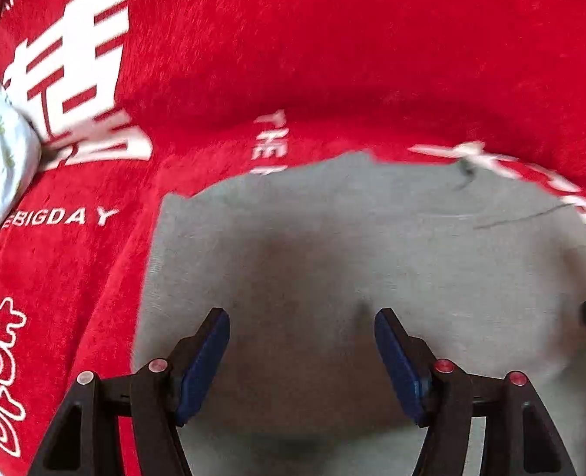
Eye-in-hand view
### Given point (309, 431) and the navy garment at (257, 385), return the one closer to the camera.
No navy garment in view.

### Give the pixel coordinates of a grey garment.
(342, 259)

